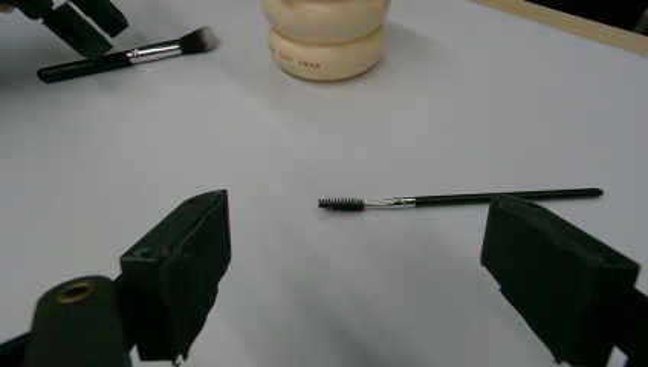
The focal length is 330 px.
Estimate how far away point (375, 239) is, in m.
0.185
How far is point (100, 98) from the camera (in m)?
0.280
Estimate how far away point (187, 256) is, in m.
0.071
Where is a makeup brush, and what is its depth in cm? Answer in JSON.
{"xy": [196, 42], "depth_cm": 31.1}
